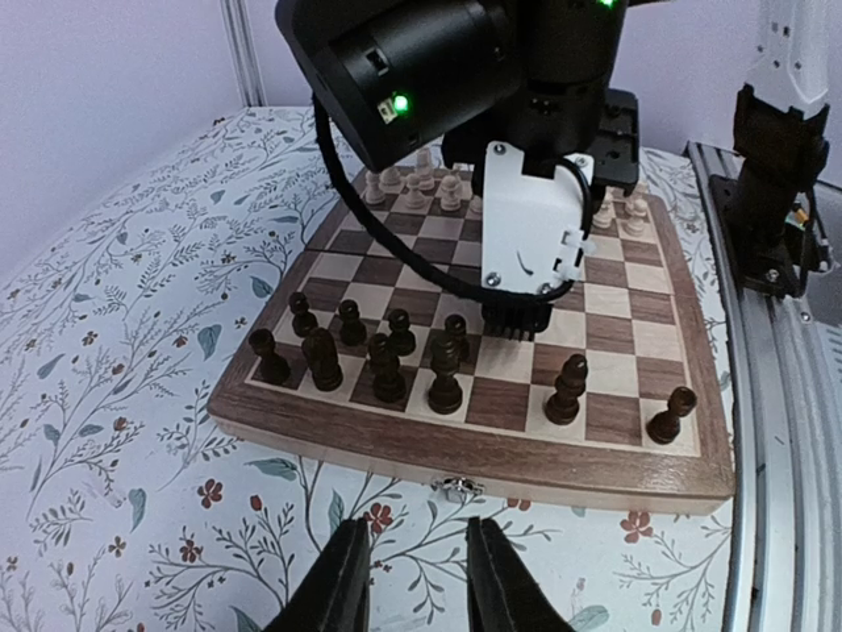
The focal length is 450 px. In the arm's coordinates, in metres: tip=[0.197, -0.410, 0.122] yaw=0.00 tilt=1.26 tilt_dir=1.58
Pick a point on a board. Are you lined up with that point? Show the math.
Board: pixel (633, 315)
Spot straight below the gripper: (430, 608)
Offset right in the image ≈ 0.131 m
Offset up in the image ≈ 0.153 m
Image right, in the arm's axes = (cos(yaw), sin(yaw)) = (cos(0.00), sin(0.00)) = (1.000, 0.000)
Image up, in the arm's axes = (-sin(yaw), cos(yaw)) = (0.000, 1.000)
Move = offset right × image right + offset up × image up = 0.131 × (1.000, 0.000) + 0.153 × (0.000, 1.000) = (0.131, 0.153) m
Goal = tip + move = (0.197, -0.410) + (0.131, 0.153) = (0.328, -0.257) m
Distance to move = √(0.131² + 0.153²) = 0.201 m
Lined up (within 0.02 m)? 0.201 ≥ 0.02, so no
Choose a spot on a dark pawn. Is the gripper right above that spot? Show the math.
Dark pawn: pixel (562, 407)
Spot straight below the gripper: (430, 608)
Offset right in the image ≈ 0.066 m
Offset up in the image ≈ 0.085 m
Image right, in the arm's axes = (cos(yaw), sin(yaw)) = (cos(0.00), sin(0.00)) = (1.000, 0.000)
Image up, in the arm's axes = (-sin(yaw), cos(yaw)) = (0.000, 1.000)
Move = offset right × image right + offset up × image up = 0.066 × (1.000, 0.000) + 0.085 × (0.000, 1.000) = (0.066, 0.085) m
Goal = tip + move = (0.197, -0.410) + (0.066, 0.085) = (0.263, -0.325) m
Distance to move = √(0.066² + 0.085²) = 0.108 m
Lined up (within 0.02 m)? 0.108 ≥ 0.02, so no
